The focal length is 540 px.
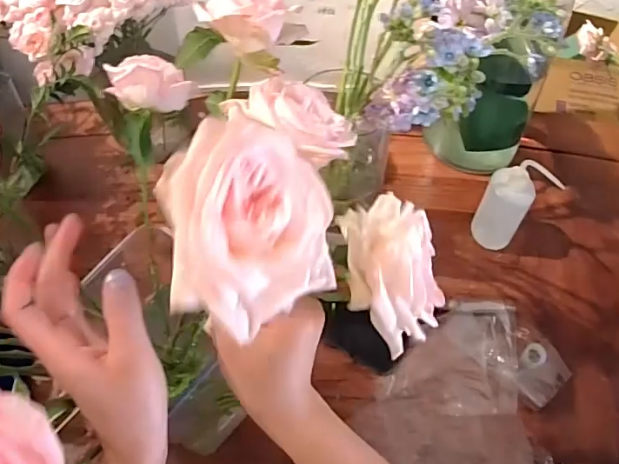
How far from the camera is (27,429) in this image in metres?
0.176

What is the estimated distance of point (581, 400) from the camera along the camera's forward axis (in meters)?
0.703

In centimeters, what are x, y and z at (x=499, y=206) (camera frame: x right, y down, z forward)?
(28.3, -4.5, 76.5)

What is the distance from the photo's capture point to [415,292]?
0.967 feet

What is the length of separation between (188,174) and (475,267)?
667mm

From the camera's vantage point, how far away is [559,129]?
0.980m

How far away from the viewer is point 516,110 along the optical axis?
0.834 m

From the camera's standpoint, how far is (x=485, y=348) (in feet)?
2.387

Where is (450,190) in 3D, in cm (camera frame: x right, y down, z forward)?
(25.0, -7.7, 92.8)

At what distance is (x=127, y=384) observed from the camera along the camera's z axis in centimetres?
27.2

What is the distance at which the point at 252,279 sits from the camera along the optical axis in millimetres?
235

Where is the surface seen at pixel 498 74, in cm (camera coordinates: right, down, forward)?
(29.2, -24.6, 76.3)

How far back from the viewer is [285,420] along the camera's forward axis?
0.332 m
